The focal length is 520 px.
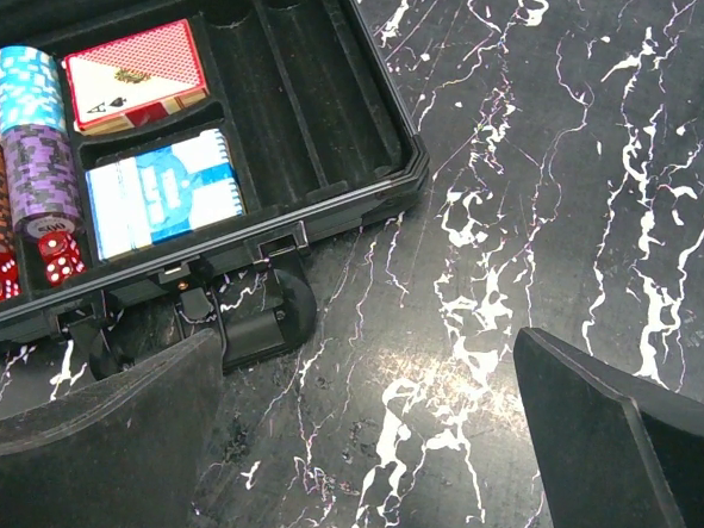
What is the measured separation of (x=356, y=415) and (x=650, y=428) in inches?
9.62

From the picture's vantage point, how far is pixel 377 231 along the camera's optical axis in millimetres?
345

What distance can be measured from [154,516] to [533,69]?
0.378 m

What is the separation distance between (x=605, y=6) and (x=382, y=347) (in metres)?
0.316

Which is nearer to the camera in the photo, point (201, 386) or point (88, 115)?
point (201, 386)

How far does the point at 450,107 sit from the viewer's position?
1.223ft

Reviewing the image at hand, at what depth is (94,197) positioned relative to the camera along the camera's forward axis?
33.5 centimetres

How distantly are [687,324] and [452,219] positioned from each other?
15.9 cm

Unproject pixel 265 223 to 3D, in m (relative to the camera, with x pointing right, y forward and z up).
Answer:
(-0.049, 0.298, 0.023)

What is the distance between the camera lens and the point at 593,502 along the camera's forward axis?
0.308 ft

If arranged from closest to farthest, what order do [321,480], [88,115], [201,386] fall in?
[201,386] < [321,480] < [88,115]

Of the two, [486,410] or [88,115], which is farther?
[88,115]

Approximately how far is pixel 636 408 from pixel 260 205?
27.5 centimetres

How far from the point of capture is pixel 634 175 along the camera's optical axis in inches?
13.46

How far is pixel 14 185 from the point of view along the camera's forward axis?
0.329 metres

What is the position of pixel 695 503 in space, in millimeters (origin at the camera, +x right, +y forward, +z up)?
(45, 64, -31)

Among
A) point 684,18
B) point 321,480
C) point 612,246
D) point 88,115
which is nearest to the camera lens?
point 321,480

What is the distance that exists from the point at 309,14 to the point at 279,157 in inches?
4.82

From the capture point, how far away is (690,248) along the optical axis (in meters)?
0.322

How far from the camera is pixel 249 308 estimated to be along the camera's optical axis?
0.335m

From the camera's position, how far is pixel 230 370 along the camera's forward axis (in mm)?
317

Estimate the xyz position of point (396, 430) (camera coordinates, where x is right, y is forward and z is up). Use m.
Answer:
(0.026, 0.302, -0.098)

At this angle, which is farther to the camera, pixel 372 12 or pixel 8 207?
pixel 372 12
